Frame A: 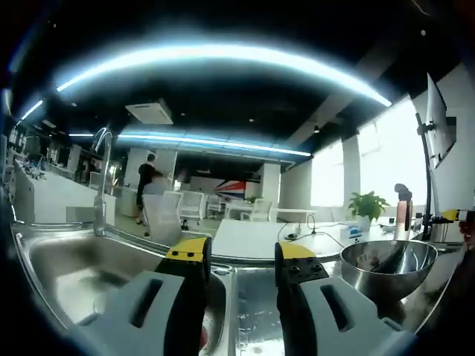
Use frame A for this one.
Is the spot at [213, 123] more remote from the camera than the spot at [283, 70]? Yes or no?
Yes

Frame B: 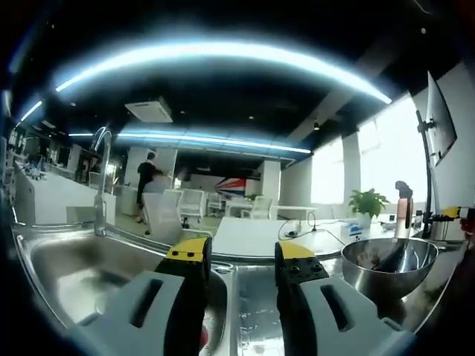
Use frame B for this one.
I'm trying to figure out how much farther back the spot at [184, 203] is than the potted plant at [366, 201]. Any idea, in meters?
1.92 metres

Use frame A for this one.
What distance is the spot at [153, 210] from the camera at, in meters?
1.03 metres

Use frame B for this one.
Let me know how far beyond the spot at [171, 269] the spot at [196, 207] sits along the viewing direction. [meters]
2.88 metres

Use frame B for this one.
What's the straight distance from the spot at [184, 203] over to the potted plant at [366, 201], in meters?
2.81 metres

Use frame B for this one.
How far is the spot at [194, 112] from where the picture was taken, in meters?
3.33 metres

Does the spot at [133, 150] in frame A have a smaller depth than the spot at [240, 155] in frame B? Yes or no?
Yes

